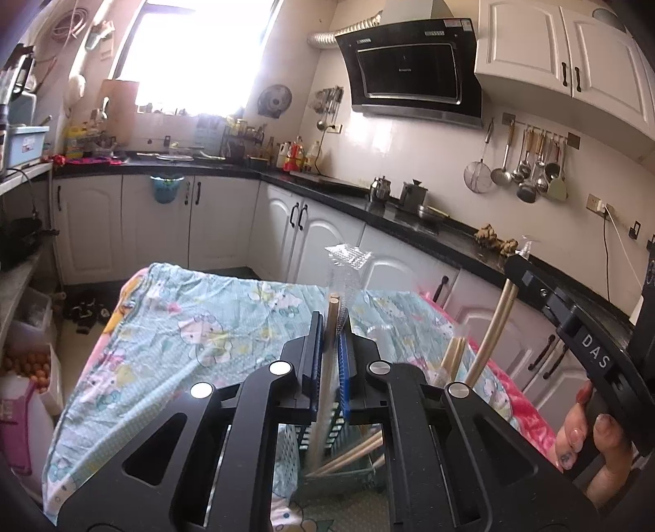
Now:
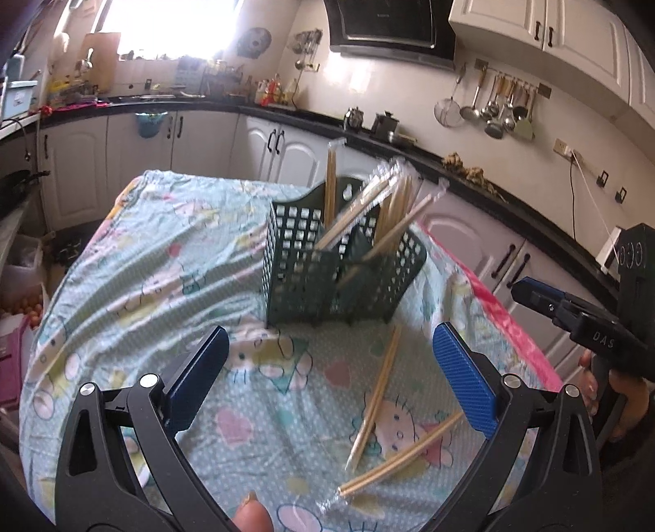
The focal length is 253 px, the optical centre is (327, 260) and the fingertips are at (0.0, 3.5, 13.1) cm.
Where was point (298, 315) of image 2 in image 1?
[325, 494]
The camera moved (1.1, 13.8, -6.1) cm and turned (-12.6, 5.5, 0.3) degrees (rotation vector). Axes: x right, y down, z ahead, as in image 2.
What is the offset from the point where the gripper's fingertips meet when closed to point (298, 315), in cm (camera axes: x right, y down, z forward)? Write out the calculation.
Same point in image 1: (325, 494)
Lens distortion: too large to triangulate
Depth: about 28.5 cm
Right of the camera = (x - centre x) * depth / focal length = (298 - 327) * 28.5 / 253 = -3.3 cm
Down from the camera = (y - centre y) * depth / focal length = (315 - 260) * 28.5 / 253 = 6.2 cm
Offset = (right, down, depth) - fingertips = (-3.3, 6.2, 28.5) - (0.0, 3.5, 13.1) = (-3.3, 2.7, 15.4) cm
Between the fingers? no
